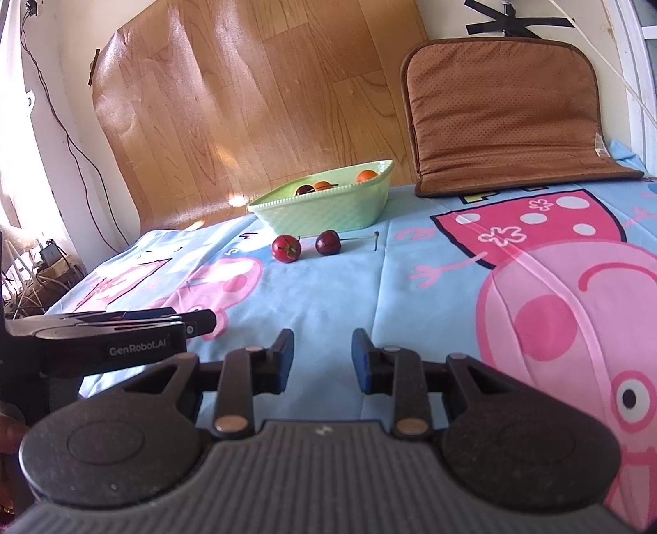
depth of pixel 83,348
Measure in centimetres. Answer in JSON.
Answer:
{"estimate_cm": 10.5}
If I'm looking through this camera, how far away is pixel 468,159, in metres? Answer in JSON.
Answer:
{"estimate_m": 0.443}
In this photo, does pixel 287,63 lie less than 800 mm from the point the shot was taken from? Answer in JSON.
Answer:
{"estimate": true}
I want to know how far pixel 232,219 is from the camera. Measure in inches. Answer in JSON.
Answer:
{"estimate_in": 22.4}
